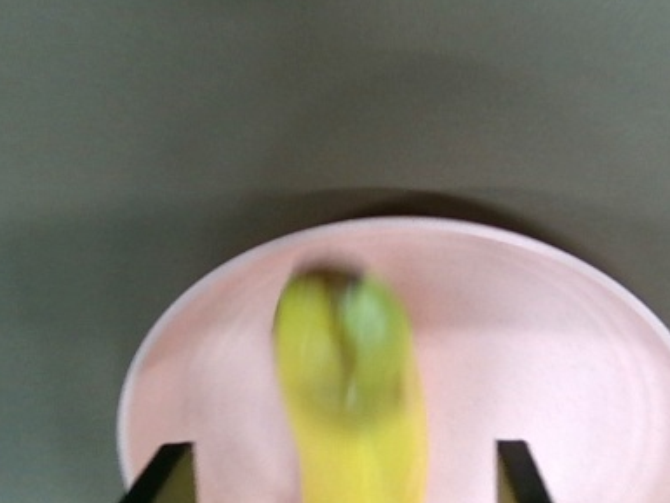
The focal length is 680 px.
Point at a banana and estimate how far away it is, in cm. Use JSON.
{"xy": [348, 444], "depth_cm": 20.4}
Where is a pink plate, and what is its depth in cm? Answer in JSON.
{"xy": [576, 375], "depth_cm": 22.7}
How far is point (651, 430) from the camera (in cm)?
22.8
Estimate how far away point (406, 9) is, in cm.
18.9
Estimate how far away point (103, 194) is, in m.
0.221
